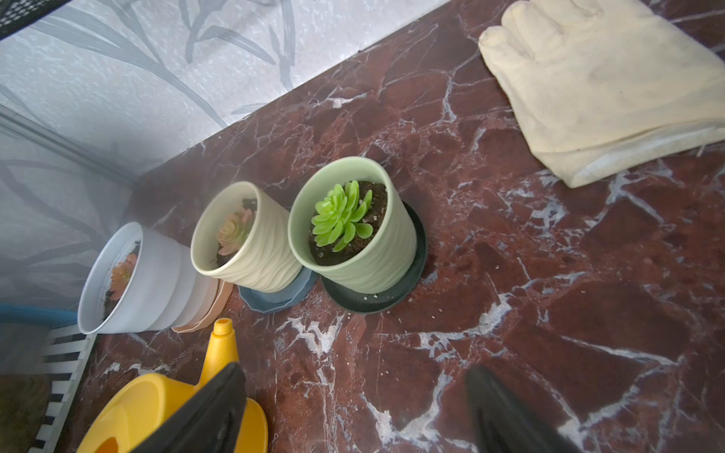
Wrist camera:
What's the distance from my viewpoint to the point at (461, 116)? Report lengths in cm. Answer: 31.2 cm
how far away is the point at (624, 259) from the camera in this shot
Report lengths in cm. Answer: 19.6 cm
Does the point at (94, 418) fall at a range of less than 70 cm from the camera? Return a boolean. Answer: true
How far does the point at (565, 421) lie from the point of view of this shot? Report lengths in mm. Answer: 178 mm
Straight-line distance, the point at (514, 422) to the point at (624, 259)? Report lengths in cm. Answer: 21.1 cm
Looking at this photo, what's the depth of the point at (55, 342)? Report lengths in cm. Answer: 54.9 cm
